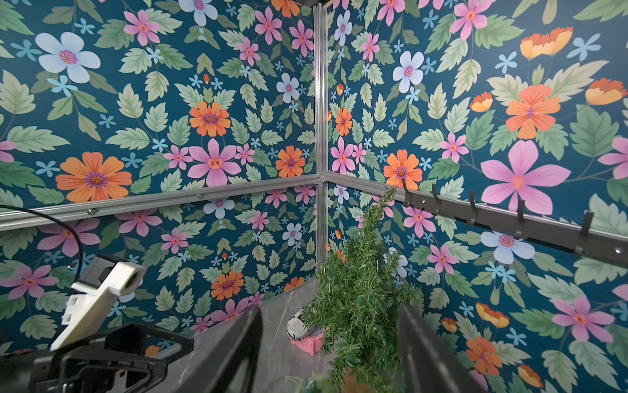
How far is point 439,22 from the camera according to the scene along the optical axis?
0.48m

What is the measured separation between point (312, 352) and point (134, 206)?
0.56m

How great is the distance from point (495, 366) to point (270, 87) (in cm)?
91.8

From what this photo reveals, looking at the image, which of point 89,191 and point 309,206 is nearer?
point 89,191

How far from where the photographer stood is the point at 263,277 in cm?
83.8

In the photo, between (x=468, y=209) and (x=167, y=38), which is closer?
(x=468, y=209)

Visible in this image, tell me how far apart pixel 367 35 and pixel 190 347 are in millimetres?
762

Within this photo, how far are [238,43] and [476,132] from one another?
663 millimetres

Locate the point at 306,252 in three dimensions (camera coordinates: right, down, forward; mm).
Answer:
(-74, 244, 950)

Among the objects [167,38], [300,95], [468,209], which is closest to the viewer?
[468,209]

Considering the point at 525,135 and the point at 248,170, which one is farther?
the point at 248,170

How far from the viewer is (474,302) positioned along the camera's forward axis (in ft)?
1.70

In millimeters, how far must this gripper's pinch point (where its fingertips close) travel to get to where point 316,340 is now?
588

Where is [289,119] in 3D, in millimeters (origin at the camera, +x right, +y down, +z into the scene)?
(-123, -241, 783)

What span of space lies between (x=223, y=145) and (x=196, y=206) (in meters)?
0.19

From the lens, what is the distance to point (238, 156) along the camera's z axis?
2.295 feet

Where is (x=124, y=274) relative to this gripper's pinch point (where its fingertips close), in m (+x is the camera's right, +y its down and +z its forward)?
(-0.232, 0.039, 0.159)

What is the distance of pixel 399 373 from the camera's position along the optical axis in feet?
0.20

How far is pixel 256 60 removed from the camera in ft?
2.23

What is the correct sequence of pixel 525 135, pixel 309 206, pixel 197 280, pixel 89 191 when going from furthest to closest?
pixel 309 206
pixel 197 280
pixel 89 191
pixel 525 135

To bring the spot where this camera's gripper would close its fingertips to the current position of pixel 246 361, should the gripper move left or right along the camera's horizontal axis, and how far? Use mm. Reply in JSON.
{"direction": "left", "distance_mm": 27}

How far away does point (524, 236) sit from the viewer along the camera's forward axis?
0.43 m

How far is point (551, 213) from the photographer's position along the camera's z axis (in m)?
0.39

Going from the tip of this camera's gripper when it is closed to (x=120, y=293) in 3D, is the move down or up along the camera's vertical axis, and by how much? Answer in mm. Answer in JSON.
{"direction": "down", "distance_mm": 57}

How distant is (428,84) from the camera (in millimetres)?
518

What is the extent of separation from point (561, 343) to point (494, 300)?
109 mm

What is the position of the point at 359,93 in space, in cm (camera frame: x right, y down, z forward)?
(11.1, -28.7, 69.1)
